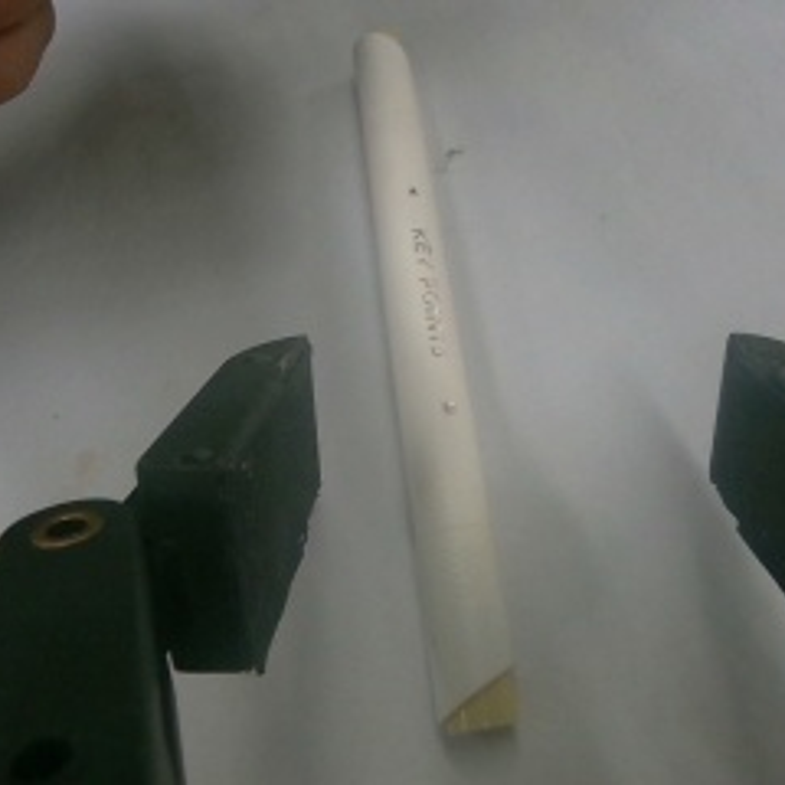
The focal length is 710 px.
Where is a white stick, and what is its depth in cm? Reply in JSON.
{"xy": [456, 551], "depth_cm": 10.7}
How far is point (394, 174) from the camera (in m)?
0.141
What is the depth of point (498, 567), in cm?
11.0
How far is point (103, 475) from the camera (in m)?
0.133
